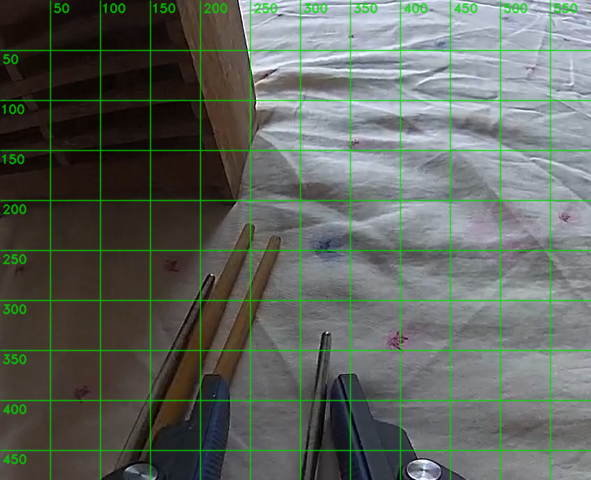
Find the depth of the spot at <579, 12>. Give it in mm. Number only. 291
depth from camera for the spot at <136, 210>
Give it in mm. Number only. 186
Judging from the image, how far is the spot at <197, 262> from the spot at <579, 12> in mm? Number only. 367
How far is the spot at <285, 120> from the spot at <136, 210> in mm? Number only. 84
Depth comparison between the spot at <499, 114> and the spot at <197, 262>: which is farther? spot at <499, 114>
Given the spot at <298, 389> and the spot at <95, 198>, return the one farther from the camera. spot at <95, 198>
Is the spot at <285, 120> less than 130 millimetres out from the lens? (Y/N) N
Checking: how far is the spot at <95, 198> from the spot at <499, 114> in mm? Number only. 197
